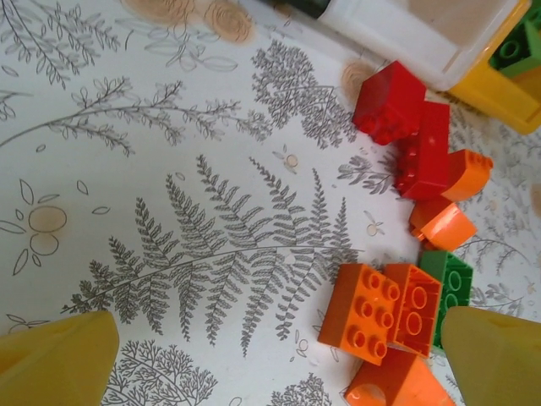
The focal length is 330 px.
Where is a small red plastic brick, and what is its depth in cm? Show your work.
Position in the image: (391, 96)
Opposite edges: (380, 144), (401, 65)
Apparent span = √((401 - 380)² + (144 - 65)²) = 82 px
Physical span ≈ 5.2 cm
Distance = focal length · physical span / apparent span = 330 · 5.2 / 82 = 20.9 cm
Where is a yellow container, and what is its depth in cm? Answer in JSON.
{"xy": [502, 97], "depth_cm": 26.7}
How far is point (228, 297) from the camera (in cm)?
16.4
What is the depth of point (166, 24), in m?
0.173
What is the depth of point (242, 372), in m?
0.161
